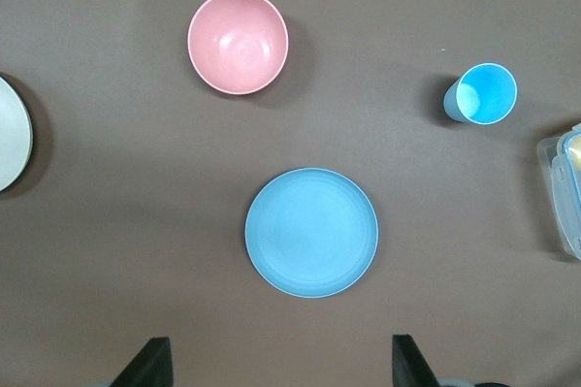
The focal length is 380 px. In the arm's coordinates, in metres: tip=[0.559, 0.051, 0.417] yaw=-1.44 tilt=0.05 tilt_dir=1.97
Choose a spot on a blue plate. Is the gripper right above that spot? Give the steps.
Blue plate: pixel (310, 224)
Spot straight below the gripper: (310, 207)
Offset right in the image ≈ 0.001 m
Offset up in the image ≈ -0.026 m
Image right, in the arm's axes = (cos(yaw), sin(yaw)) = (cos(-1.44), sin(-1.44)) = (0.130, -0.991)
Image up, in the arm's axes = (-sin(yaw), cos(yaw)) = (0.991, 0.130)
Move = offset right × image right + offset up × image up = 0.001 × (0.130, -0.991) + (-0.026) × (0.991, 0.130) = (-0.026, -0.004) m
Goal = tip + move = (0.559, 0.051) + (-0.026, -0.004) = (0.533, 0.047) m
Distance to move = √((-0.026)² + (-0.004)²) = 0.026 m
Lined up (within 0.02 m)? 0.026 ≥ 0.02, so no
